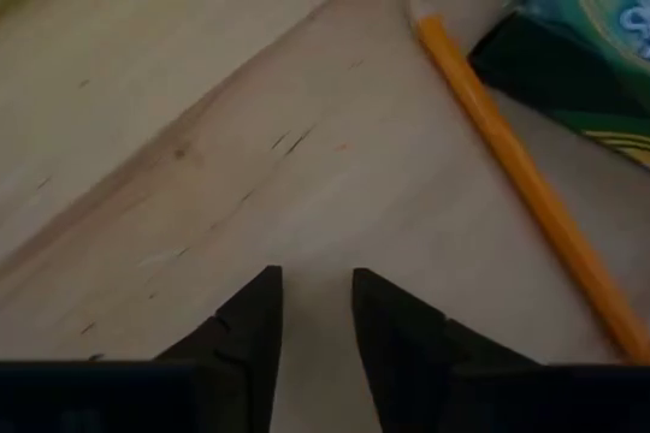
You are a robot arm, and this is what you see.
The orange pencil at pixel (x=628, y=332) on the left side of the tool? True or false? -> False.
